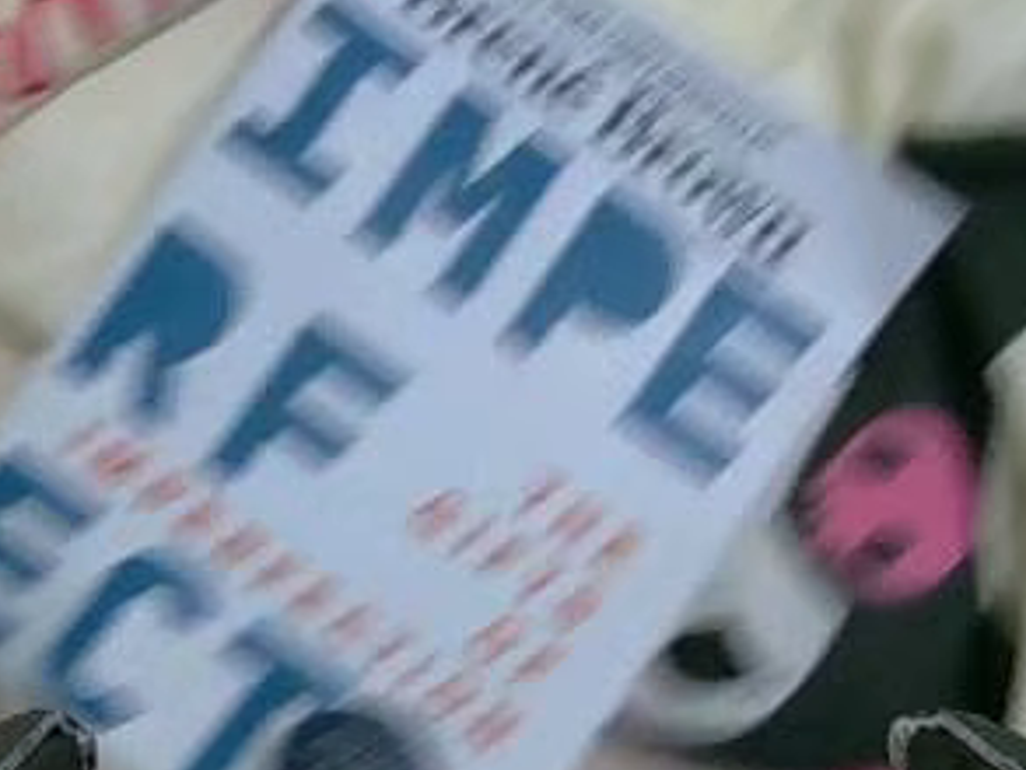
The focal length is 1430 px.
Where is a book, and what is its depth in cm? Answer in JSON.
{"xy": [432, 397], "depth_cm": 30.3}
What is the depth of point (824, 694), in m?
0.32
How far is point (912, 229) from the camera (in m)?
0.30
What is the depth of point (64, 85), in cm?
30.2
